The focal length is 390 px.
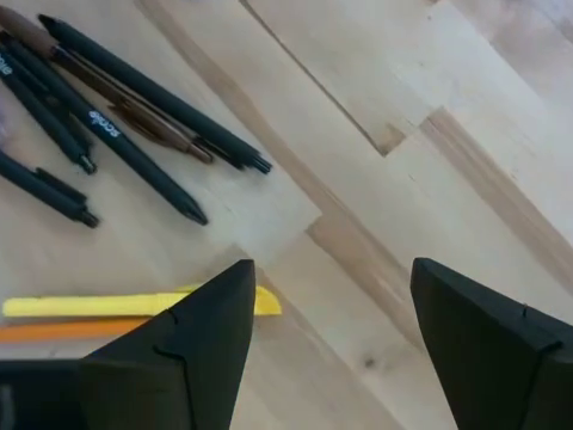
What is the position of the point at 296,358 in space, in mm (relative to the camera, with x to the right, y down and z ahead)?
(5, 74, 201)

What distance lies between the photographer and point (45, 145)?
0.210m

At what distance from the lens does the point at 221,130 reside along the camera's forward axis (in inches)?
7.96

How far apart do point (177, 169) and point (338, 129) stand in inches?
3.45

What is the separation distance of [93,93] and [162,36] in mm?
48

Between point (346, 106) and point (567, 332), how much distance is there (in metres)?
0.165

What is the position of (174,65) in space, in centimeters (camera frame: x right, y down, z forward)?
(-5.9, -8.0, 21.1)

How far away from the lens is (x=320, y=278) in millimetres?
203

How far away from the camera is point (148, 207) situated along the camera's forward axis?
0.679ft

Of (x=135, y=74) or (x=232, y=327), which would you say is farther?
(x=135, y=74)

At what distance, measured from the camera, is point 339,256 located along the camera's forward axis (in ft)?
0.668

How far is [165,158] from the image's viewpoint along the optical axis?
0.684 ft

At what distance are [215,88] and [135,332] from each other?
169 millimetres

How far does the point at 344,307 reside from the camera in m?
0.202

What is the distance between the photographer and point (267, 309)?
19.8 centimetres

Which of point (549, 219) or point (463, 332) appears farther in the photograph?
point (549, 219)

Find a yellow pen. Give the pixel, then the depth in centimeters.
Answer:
(105, 306), 19.8 centimeters
